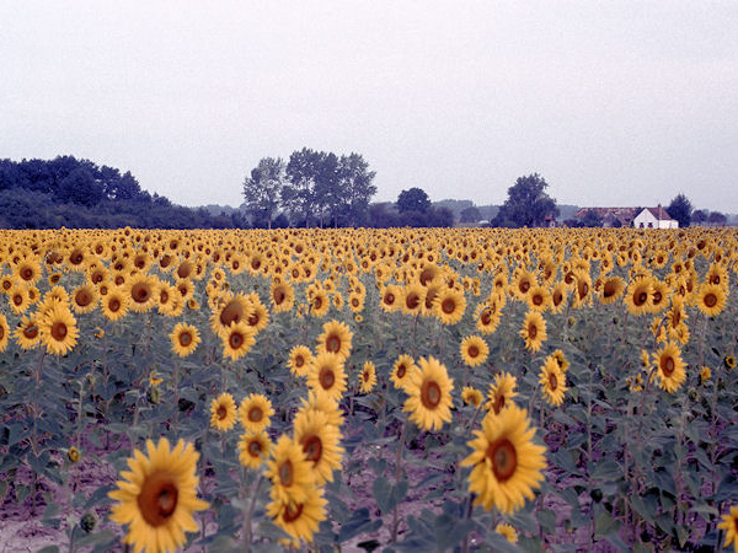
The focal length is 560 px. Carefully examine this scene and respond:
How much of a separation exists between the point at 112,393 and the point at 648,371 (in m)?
5.06

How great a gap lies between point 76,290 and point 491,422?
19.0 ft

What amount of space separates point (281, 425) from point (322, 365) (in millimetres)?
780

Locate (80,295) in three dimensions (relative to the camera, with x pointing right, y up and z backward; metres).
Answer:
(-3.37, -0.22, -6.39)

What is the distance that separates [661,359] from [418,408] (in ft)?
8.81

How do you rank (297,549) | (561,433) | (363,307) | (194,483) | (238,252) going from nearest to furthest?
(194,483)
(297,549)
(561,433)
(363,307)
(238,252)

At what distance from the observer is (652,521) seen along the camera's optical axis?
12.6 feet

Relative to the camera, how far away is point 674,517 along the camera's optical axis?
15.1 feet

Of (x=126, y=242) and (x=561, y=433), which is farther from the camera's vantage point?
(x=126, y=242)

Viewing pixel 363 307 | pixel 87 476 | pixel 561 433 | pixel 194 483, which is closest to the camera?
pixel 194 483

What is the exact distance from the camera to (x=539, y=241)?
19.0m

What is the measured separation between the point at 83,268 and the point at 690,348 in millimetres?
9333

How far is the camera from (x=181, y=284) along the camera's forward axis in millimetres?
6956

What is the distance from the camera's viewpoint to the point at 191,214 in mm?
49708

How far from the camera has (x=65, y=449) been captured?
479 cm

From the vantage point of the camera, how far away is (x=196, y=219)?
156ft

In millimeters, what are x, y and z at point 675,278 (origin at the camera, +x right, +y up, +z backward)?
(4310, -26, -7955)

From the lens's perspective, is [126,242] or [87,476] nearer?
[87,476]

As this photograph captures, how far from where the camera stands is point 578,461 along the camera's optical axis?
5.66 m

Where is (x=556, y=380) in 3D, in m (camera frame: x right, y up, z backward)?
(1.33, -0.74, -3.99)

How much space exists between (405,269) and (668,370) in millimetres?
6267

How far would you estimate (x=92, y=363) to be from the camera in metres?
6.28

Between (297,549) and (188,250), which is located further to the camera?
(188,250)
